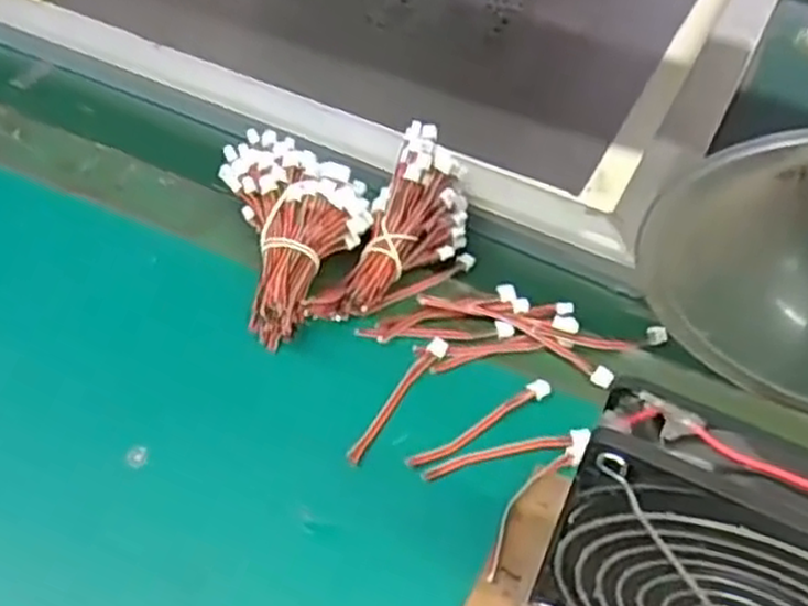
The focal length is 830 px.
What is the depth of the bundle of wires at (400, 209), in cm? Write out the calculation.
Edges: (434, 124), (319, 318)
True size ≈ 11.4 cm
Size in pixels = √((434 - 319)² + (318 - 124)²) = 226 px
Distance = focal length × true size / size in pixels = 830 × 11.4 / 226 = 41.9 cm
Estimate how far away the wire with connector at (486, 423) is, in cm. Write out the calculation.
Edges: (412, 467), (548, 383)
True size ≈ 7.0 cm
Size in pixels = √((548 - 412)² + (467 - 383)²) = 160 px
Distance = focal length × true size / size in pixels = 830 × 7.0 / 160 = 36.3 cm
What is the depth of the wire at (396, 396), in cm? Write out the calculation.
Edges: (442, 339), (347, 458)
True size ≈ 6.8 cm
Size in pixels = √((442 - 347)² + (458 - 339)²) = 152 px
Distance = focal length × true size / size in pixels = 830 × 6.8 / 152 = 37.1 cm
